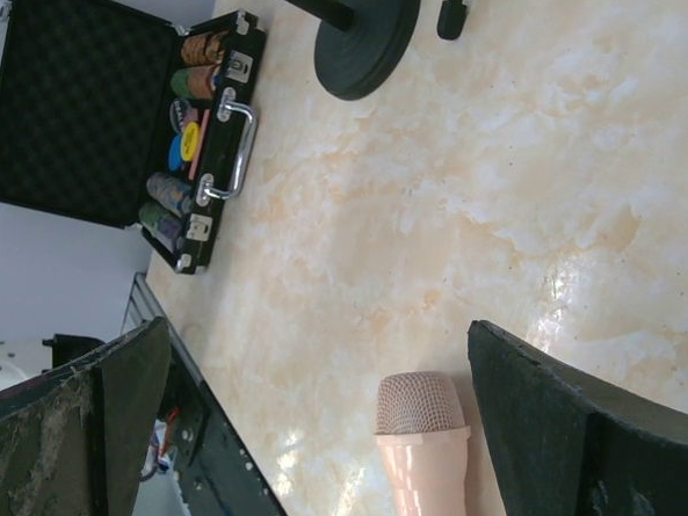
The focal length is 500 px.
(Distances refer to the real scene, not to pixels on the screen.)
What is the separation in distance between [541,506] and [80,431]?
0.090m

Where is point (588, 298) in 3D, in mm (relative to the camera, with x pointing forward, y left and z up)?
(226, -110, -18)

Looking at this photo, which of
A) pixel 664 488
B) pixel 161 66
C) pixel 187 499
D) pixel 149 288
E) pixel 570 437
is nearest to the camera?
pixel 664 488

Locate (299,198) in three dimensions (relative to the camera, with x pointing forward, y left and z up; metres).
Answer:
(0.446, 0.039, 0.052)

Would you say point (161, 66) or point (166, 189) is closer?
point (166, 189)

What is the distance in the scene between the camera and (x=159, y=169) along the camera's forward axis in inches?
28.11

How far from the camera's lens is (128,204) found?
0.730 m

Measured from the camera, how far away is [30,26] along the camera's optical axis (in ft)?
2.081

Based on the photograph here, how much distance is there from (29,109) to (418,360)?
0.639 metres

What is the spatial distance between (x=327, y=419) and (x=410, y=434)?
137mm

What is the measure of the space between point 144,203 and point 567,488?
2.362 feet

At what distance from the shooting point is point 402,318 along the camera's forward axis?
32.0 centimetres

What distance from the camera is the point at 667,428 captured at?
73 millimetres

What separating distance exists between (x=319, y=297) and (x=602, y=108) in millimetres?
238

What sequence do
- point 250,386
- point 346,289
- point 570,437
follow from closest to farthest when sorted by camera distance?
point 570,437
point 346,289
point 250,386

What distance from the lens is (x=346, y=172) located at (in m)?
0.395

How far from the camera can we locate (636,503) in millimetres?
68

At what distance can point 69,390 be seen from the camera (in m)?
0.090

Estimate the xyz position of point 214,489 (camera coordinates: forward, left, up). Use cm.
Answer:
(48.3, 12.7, -22.6)

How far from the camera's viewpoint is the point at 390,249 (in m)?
0.339

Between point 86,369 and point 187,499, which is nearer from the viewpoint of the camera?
point 86,369

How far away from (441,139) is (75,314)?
2.375 feet

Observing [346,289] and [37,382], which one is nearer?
[37,382]
